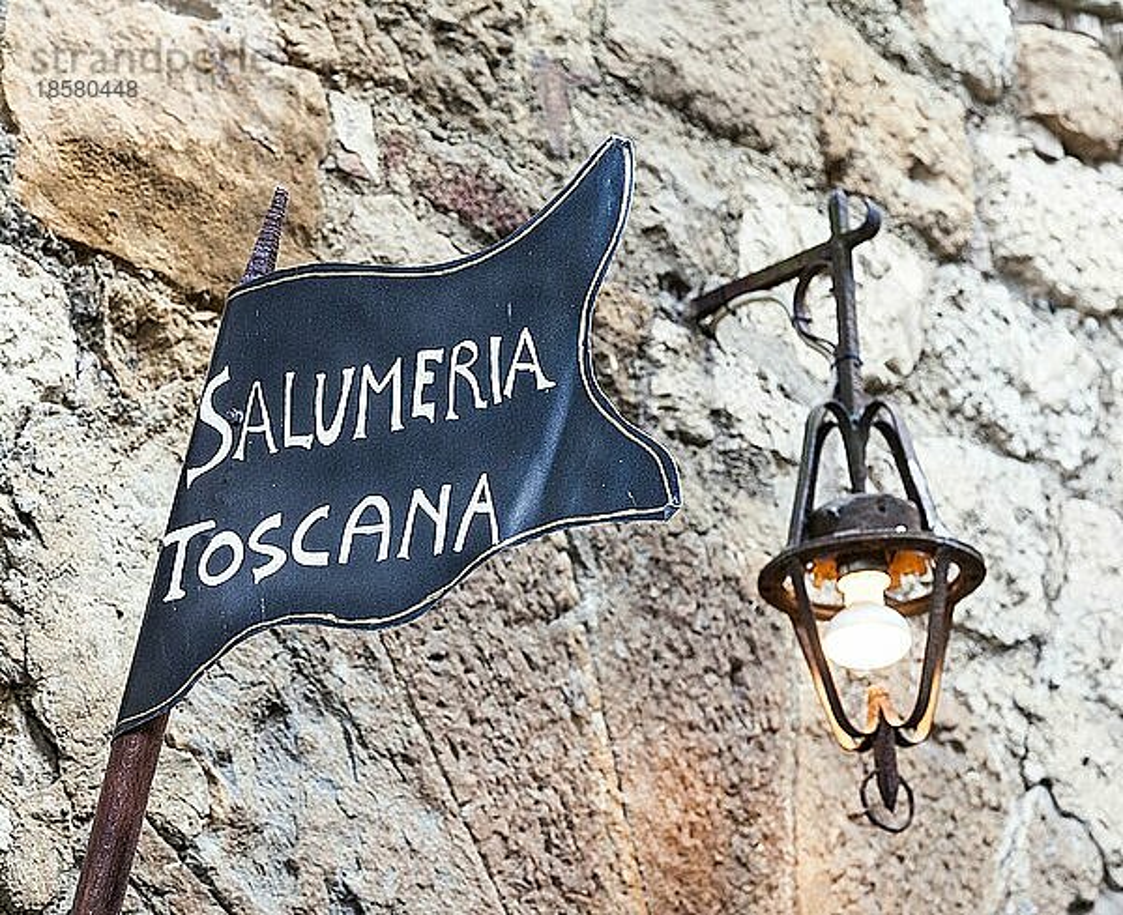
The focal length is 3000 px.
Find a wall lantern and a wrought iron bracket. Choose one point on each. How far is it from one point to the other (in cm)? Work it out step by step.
Wall lantern: at (860, 534), depth ≈ 242.4 cm
Wrought iron bracket: at (803, 275), depth ≈ 269.4 cm
Difference in the image plane ≈ 22.6 cm
Depth difference = 269.4 − 242.4 = 27.0 cm
Straight-line distance = √(difference in the image plane² + depth difference²) = √(22.6² + 27.0²) = 35.2 cm
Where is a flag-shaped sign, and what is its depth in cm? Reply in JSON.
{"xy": [392, 436], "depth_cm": 197.8}
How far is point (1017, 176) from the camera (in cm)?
315.7
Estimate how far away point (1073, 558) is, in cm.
296.1
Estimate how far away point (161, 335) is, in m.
2.375
